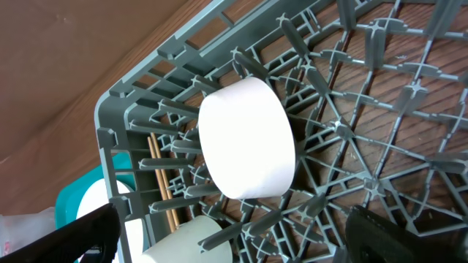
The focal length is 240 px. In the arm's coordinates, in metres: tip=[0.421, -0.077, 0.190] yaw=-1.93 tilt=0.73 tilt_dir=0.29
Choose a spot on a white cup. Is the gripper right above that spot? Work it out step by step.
White cup: pixel (246, 132)
Spot straight below the gripper: (312, 183)
Gap right in the image ≈ -0.040 m
Gap up in the image ≈ 0.048 m
Image right, in the arm's axes = (cos(yaw), sin(yaw)) = (cos(-1.93), sin(-1.93)) = (-0.352, -0.936)
Image up, in the arm's axes = (-sin(yaw), cos(yaw)) = (0.936, -0.352)
Move = gap right × image right + gap up × image up = -0.040 × (-0.352, -0.936) + 0.048 × (0.936, -0.352) = (0.059, 0.021) m
Target = tip + move = (0.421, -0.077) + (0.059, 0.021) = (0.480, -0.056) m
Length of the move = √(0.059² + 0.021²) = 0.063 m
Lined up (within 0.02 m)? 0.063 ≥ 0.02, so no
